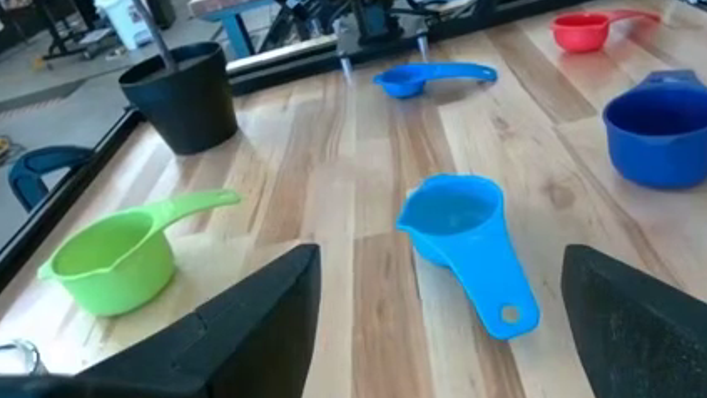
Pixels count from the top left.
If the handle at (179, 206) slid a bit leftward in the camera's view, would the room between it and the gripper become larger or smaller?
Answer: larger
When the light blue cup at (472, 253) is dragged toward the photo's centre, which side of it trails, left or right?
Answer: right
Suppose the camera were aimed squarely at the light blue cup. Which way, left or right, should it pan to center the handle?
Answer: left
